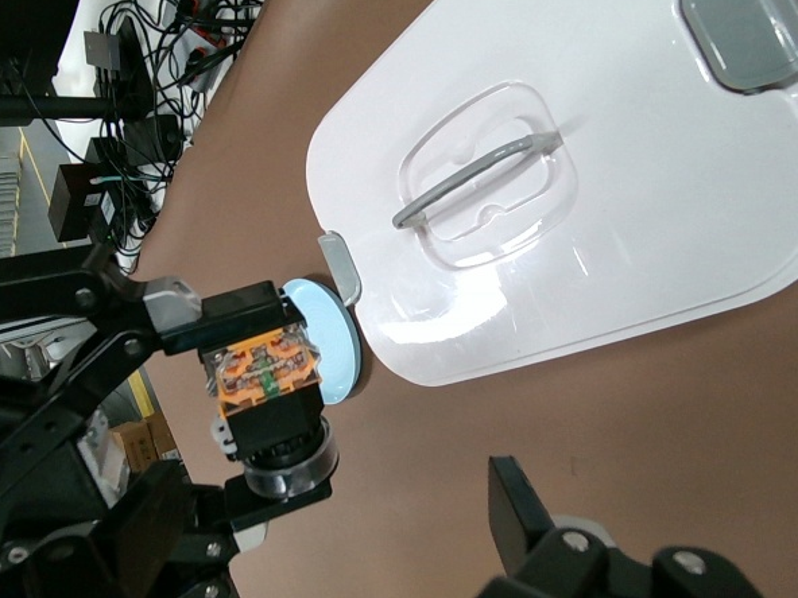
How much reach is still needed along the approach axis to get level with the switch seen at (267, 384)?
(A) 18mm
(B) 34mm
(B) 34mm

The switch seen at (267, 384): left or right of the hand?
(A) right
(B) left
(B) left

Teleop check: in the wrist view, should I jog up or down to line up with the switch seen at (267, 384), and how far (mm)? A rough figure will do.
Up 16mm.

